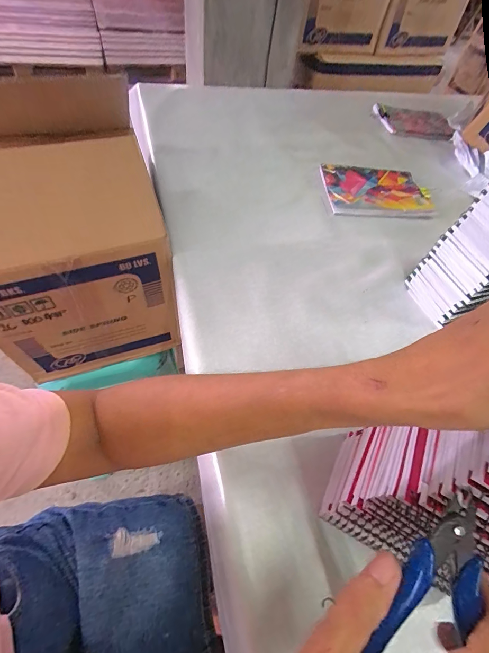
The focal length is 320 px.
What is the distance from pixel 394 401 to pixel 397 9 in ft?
3.822

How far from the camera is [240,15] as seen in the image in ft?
2.372

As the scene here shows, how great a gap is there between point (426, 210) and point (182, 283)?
46.3cm

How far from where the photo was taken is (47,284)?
16.46 inches

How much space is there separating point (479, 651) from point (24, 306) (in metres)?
0.524

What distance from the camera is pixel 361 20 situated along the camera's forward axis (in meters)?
0.857

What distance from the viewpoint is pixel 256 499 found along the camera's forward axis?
31.5 centimetres

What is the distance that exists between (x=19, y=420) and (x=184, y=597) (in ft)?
1.161

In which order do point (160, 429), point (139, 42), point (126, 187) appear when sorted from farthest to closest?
point (139, 42) → point (126, 187) → point (160, 429)

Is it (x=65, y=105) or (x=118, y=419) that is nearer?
(x=118, y=419)

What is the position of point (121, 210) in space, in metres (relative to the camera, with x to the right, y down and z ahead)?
(-0.172, -0.163, 0.453)

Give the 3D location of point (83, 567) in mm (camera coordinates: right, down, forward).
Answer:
(-184, 275, 369)

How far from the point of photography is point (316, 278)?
0.486 meters

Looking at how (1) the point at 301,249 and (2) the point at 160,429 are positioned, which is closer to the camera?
(2) the point at 160,429

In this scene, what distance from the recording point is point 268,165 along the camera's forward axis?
0.666 meters

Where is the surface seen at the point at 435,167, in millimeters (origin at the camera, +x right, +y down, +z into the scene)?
(423, -352, 716)

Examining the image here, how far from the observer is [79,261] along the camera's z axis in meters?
0.413

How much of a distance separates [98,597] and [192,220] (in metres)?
0.511

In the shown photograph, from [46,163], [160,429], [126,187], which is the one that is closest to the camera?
[160,429]

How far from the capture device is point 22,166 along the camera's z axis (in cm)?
38.5

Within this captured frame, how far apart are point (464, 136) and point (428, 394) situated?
2.477 feet

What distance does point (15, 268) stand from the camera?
387 millimetres

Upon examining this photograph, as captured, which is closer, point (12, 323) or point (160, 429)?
point (160, 429)
